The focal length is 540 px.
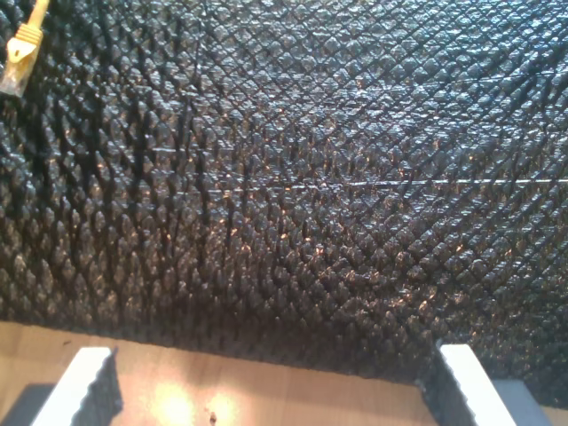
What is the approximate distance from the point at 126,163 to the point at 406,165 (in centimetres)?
14.3

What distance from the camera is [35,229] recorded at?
264 millimetres

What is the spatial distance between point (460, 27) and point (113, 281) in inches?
9.17

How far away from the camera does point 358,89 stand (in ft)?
0.958

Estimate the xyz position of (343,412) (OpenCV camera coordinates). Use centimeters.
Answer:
(3.7, 12.4, 34.7)

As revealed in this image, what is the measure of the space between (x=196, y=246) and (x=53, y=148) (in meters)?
0.087

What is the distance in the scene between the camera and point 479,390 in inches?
4.24

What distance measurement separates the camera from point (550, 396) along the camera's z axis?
10.47 inches

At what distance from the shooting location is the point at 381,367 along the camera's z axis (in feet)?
0.867

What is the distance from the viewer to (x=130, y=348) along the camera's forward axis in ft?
1.132

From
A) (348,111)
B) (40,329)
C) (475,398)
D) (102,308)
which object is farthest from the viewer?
(40,329)

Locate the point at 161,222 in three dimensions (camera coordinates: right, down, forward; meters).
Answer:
(-0.060, 0.003, 0.266)

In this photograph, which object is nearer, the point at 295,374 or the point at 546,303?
the point at 546,303

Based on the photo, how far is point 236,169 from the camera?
27.5cm

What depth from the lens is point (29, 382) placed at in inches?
12.88

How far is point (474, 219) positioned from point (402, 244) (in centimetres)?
4.0

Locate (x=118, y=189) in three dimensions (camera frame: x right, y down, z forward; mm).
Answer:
(-82, -14, 269)

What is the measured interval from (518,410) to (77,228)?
21.7 centimetres

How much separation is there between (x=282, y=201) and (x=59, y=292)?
0.382 feet

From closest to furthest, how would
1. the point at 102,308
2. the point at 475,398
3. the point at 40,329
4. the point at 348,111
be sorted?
the point at 475,398 < the point at 102,308 < the point at 348,111 < the point at 40,329

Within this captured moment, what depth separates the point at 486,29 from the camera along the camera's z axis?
0.309 m

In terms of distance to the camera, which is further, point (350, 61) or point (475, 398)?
point (350, 61)
